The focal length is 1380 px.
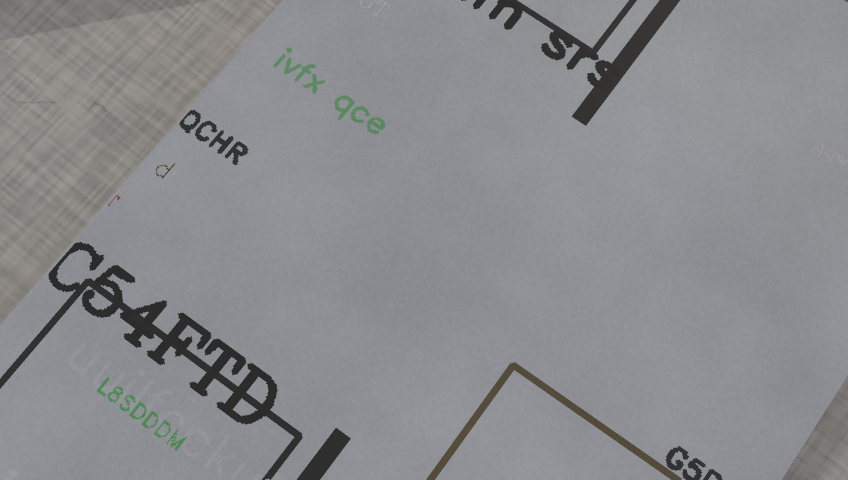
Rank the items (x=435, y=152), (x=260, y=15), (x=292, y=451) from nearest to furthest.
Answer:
(x=292, y=451)
(x=435, y=152)
(x=260, y=15)

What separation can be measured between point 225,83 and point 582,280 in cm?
8.8

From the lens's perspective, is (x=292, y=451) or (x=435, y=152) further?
(x=435, y=152)

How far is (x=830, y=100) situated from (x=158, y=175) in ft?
0.480

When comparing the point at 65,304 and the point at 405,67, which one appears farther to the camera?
the point at 405,67

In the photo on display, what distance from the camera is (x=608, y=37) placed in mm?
306

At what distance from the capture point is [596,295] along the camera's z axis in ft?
0.938

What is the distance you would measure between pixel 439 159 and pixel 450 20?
0.034 m

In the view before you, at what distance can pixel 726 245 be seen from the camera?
0.290 m

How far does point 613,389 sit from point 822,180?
66mm

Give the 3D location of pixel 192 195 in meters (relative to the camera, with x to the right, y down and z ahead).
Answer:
(-0.049, -0.009, 0.291)

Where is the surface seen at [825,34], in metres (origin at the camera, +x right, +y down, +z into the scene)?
(0.089, -0.046, 0.308)

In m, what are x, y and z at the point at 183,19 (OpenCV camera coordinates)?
(-0.056, -0.051, 0.321)

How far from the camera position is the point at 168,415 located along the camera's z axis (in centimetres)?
27.5

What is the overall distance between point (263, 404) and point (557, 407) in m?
0.059

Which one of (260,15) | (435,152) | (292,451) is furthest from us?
(260,15)

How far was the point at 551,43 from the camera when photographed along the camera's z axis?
30.5 cm

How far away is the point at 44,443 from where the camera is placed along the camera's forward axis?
0.272 meters

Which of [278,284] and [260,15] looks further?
[260,15]

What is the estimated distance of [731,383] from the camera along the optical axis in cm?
28.0

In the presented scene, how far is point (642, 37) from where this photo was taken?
30.6 centimetres

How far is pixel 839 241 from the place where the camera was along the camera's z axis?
29.1cm

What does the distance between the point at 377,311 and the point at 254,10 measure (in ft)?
0.275
